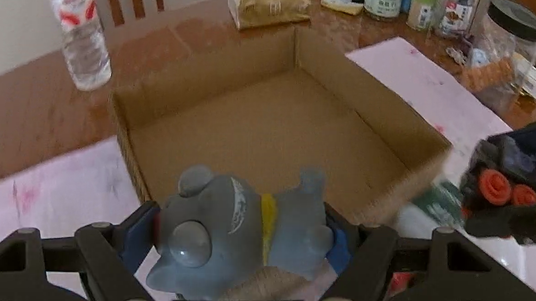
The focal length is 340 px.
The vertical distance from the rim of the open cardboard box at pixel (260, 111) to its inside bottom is 6.1 cm.
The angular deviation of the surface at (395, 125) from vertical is 0°.
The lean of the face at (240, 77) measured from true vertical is 4°.
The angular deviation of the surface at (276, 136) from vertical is 88°.
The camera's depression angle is 48°.
